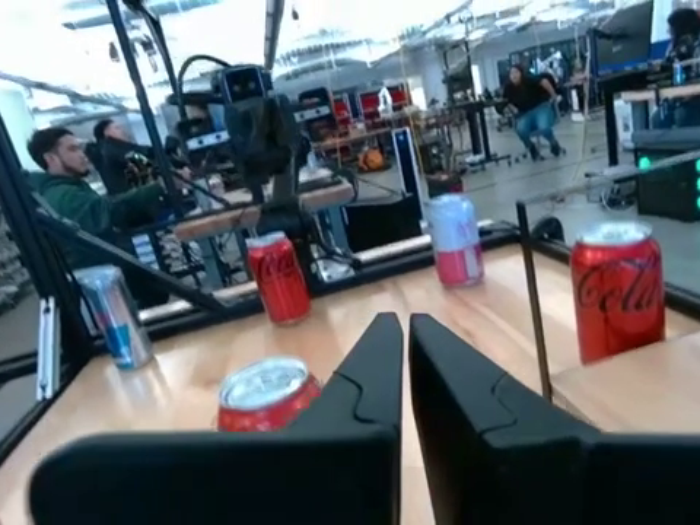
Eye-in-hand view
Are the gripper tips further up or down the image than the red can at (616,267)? down
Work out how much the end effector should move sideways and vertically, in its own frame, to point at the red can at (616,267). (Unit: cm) right: 18.5cm; down: 7.1cm
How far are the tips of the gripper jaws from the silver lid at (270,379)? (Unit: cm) about 17.3cm
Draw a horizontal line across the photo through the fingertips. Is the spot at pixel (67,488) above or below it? below
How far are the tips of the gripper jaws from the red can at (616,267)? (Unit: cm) about 30.3cm
